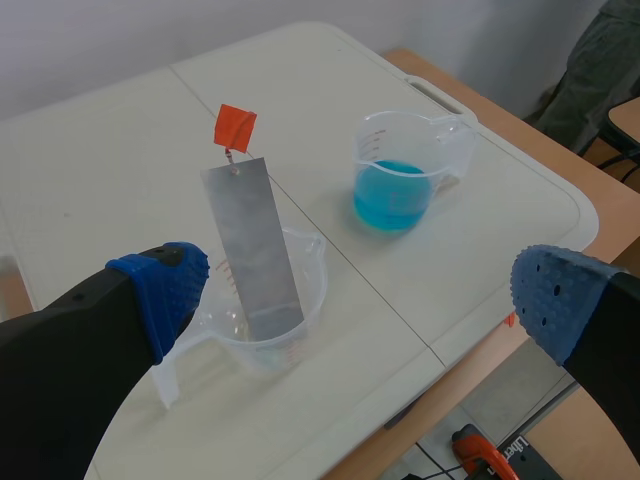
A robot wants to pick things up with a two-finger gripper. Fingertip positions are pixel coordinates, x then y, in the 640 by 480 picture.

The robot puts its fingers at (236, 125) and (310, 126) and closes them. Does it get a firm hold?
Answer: No

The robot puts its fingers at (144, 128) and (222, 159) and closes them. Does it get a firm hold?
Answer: No

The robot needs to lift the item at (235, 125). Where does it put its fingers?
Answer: [[202, 132], [284, 164]]

